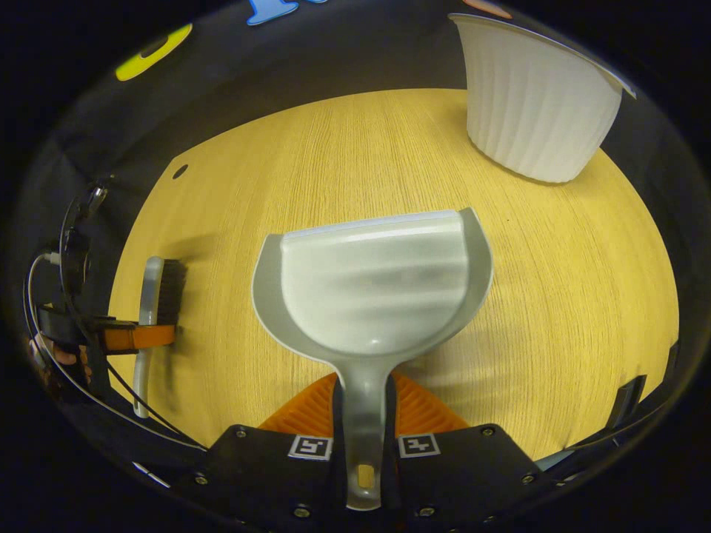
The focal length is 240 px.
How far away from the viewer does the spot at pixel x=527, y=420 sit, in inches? It's 4.3 in away.
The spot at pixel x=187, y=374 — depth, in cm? 19.3 cm.
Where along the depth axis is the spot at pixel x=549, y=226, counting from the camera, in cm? I'd estimate 17.1 cm.
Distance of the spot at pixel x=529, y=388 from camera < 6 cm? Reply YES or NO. NO
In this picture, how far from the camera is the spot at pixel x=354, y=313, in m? The spot at pixel x=354, y=313 sits about 0.170 m away.
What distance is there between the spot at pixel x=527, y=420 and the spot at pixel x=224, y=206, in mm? Straight line: 426 mm.
